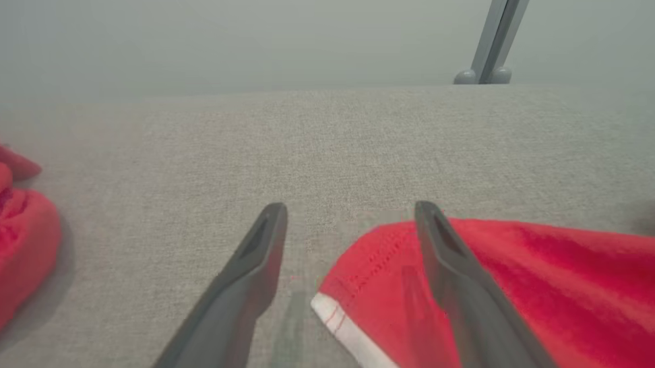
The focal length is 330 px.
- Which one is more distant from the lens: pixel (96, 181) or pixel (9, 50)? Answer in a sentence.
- Pixel (9, 50) is the farther one.
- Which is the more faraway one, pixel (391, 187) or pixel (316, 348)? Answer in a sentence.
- Pixel (391, 187) is farther.
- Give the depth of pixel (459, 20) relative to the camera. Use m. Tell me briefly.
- Depth: 0.524 m.
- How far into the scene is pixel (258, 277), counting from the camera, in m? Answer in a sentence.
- Its depth is about 0.078 m.
